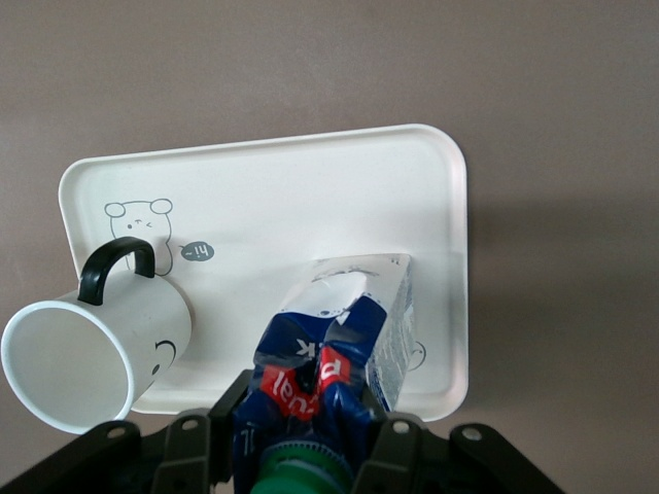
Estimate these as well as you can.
Q: Report the depth value at the cup at [93, 355]. (in cm)
A: 31.5
Q: Find the distance between the tray at [309, 185] and the camera. (in cm)
A: 28.5
Q: Report the point-to-point distance between the cup at [93, 355] and the milk at [335, 360]. (in cm)
A: 25.9
Q: The surface at [279, 247] is it farther from camera than the milk at [335, 360]? (yes/no)
A: yes
Q: 10 centimetres — is the surface at [45, 305] closer than that to the camera? (yes/no)
A: no
Q: Which lies at the greater depth: the surface at [563, 381] or the surface at [4, 270]?
A: surface at [4, 270]
Q: Is the surface at [255, 362] farther from the camera than the surface at [614, 120]? (yes/no)
A: no
Q: Could you check if the surface at [533, 197] is closer to the camera than 60 centimetres? (yes/no)
A: yes
